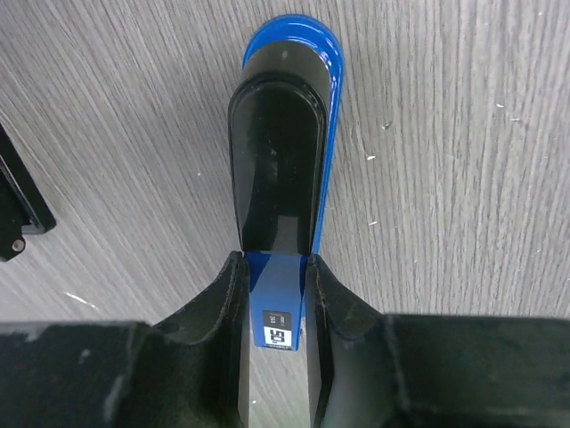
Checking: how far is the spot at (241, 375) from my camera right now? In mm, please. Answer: approx. 103 mm
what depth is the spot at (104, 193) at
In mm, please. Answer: approx. 178 mm
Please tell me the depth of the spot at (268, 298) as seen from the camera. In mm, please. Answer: approx. 133 mm
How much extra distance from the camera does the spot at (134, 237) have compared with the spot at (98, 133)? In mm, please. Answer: approx. 37 mm
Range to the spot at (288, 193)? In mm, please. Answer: approx. 102 mm
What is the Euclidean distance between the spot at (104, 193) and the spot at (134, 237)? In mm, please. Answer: approx. 30 mm
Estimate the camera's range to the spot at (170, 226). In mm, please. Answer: approx. 186 mm
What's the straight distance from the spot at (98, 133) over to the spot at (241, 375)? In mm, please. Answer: approx. 124 mm
